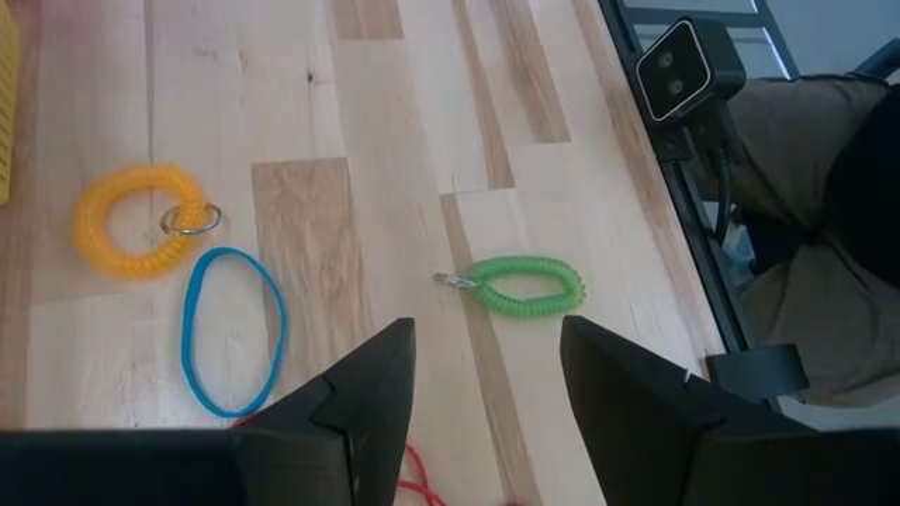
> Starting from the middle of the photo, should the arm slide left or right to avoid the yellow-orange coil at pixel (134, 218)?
right
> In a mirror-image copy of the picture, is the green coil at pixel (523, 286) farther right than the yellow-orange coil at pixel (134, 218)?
no
